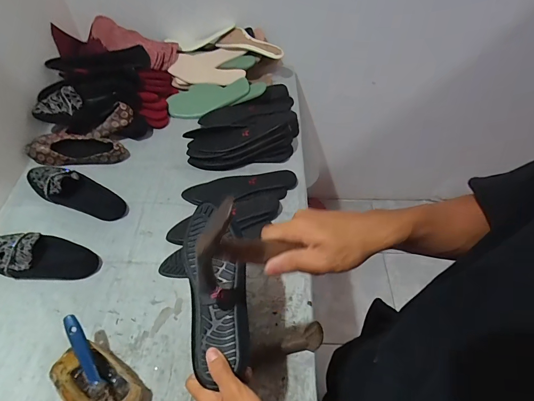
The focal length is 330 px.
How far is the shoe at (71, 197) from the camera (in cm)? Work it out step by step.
Edges: (27, 174), (128, 209)
Physical size parallel to the image plane ≈ 24.2 cm
Size in the image = √((128 − 27)² + (209 − 174)²) = 107 px
Distance from the camera = focal length × physical size ÷ size in the image = 330 × 24.2 ÷ 107 = 74.6 cm
